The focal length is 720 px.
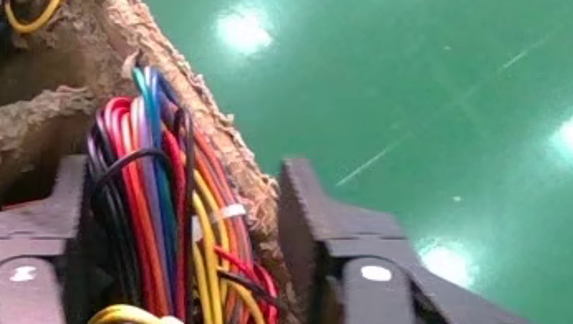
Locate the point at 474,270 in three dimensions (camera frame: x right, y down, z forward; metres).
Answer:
(0.306, 0.183, 1.304)

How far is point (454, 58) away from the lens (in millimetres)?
1550

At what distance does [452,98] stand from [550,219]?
0.283 m

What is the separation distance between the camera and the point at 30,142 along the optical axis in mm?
179

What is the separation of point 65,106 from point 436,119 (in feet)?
4.281

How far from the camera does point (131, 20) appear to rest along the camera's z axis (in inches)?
7.15

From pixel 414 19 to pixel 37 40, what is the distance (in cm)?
144.1

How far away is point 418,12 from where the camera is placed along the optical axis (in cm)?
158.1

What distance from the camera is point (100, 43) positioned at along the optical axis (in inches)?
7.24

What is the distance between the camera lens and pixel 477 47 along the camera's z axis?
159.6cm

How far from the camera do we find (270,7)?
4.659 ft

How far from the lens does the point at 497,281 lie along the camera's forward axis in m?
1.311

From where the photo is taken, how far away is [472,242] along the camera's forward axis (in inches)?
52.45

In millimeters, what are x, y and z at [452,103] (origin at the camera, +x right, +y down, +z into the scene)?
(309, -113, 1486)

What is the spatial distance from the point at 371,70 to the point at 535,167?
0.359m

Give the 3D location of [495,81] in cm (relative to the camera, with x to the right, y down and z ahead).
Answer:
(40.7, -16.1, 156.5)
